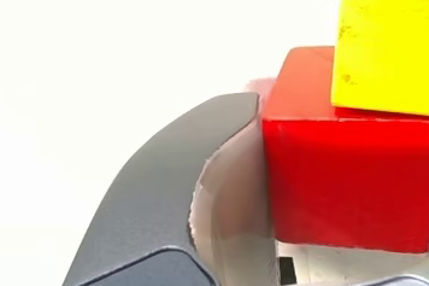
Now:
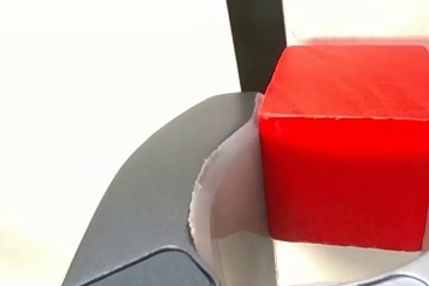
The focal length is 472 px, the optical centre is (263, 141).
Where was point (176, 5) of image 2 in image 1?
hidden
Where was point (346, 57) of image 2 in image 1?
out of view
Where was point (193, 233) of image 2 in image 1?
on the gripper
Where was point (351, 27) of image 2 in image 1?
out of view
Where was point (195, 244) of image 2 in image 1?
on the gripper
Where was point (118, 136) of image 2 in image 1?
out of view
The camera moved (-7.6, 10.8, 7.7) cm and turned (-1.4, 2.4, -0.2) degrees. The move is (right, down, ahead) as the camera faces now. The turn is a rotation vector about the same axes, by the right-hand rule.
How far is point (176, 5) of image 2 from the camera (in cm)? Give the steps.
Same point in image 1: hidden, so can't triangulate
Depth by eye ≈ 15.3 cm
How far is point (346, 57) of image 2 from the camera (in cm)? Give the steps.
Same point in image 1: out of view, so can't triangulate
Depth by eye ≈ 13.1 cm
